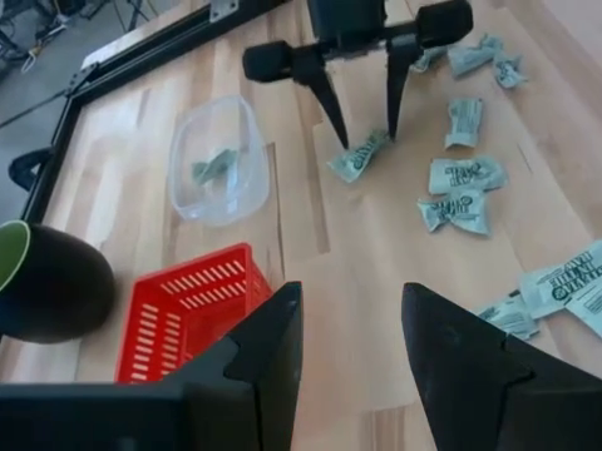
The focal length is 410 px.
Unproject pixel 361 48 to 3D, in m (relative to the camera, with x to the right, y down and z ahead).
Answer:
(0.050, -0.146, 0.333)

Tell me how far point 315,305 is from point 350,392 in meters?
0.072

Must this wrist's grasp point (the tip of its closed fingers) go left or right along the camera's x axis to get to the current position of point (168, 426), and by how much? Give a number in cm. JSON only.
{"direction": "left", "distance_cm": 2.6}

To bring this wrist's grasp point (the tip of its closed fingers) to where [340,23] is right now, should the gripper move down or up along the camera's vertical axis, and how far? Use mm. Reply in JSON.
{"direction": "up", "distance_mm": 170}

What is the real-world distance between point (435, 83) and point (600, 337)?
0.260 m

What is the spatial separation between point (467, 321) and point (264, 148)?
1.251 feet

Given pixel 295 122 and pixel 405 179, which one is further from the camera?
pixel 295 122

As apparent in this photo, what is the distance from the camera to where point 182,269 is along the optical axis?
1.057 feet

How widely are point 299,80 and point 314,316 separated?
7.68 inches

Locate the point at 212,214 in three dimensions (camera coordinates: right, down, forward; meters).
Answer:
(-0.088, -0.011, 0.409)

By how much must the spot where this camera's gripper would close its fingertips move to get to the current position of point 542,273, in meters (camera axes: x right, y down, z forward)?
(0.140, 0.011, 0.143)

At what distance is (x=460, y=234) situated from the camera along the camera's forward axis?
11.63 inches

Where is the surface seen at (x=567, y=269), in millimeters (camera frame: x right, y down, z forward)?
(163, 27, 240)

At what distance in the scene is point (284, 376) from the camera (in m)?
0.076

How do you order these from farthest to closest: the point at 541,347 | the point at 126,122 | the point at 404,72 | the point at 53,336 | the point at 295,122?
the point at 126,122, the point at 295,122, the point at 53,336, the point at 404,72, the point at 541,347

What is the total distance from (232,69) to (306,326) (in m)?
0.390

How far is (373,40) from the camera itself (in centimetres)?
32.6

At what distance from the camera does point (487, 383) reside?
0.204 ft

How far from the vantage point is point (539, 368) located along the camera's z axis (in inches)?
2.37

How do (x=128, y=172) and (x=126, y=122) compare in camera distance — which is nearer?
(x=128, y=172)

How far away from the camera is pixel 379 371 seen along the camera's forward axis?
0.888 feet

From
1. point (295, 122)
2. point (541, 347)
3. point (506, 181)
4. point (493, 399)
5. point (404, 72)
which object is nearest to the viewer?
point (493, 399)

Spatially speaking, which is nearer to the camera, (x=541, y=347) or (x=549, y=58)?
(x=541, y=347)

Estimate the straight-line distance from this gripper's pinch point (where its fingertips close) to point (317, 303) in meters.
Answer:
0.213

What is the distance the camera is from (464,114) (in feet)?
1.118

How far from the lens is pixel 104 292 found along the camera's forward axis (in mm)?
399

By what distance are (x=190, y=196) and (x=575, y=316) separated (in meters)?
0.361
